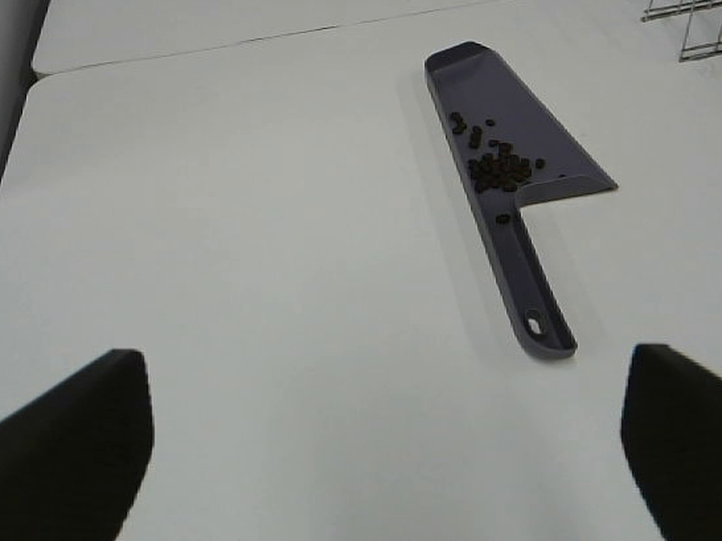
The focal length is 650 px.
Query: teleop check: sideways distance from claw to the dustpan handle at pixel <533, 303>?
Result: right: 10.4 cm
